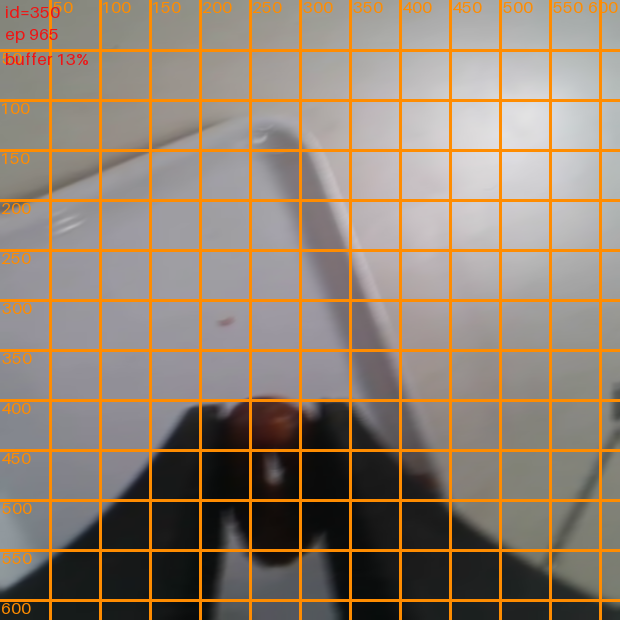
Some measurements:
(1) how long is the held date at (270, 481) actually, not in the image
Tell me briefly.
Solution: My estimate is 1.1 inches.
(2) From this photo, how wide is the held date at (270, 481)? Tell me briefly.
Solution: About 0.6 inches across.
